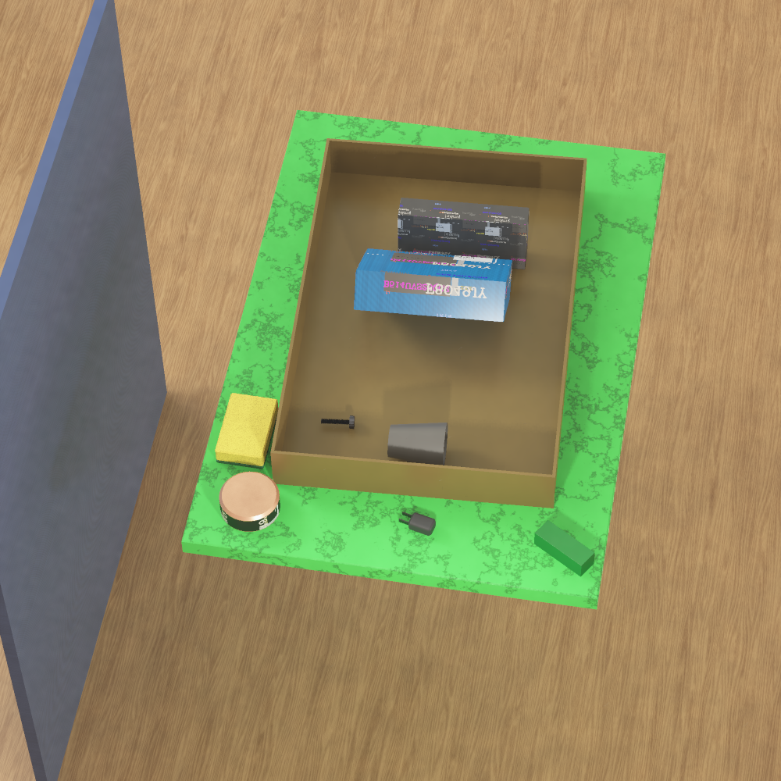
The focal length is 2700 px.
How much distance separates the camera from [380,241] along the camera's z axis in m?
4.110

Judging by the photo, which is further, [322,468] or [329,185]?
[329,185]

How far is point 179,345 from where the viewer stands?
5.039 metres

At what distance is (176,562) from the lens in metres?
4.745

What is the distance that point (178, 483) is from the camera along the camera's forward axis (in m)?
4.848

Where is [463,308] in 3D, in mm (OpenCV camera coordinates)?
(106, -118, 3900)

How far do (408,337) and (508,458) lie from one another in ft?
0.864

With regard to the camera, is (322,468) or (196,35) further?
(196,35)

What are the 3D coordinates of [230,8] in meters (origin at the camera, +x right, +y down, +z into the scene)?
(-0.330, -0.790, 5.575)

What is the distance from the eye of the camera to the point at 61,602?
4347 millimetres

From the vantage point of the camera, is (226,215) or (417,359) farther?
(226,215)

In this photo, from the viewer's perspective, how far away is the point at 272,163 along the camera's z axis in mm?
5312

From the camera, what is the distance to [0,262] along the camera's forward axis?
203.52 inches

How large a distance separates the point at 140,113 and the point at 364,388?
162.5 cm

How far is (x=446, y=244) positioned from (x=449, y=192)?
0.485 feet

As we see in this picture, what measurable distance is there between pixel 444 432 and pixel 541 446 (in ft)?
0.511

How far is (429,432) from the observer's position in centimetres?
381.2

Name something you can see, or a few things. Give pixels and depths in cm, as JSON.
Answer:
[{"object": "can", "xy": [249, 501], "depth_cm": 378.3}, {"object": "cup", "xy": [419, 443], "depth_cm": 380.9}]
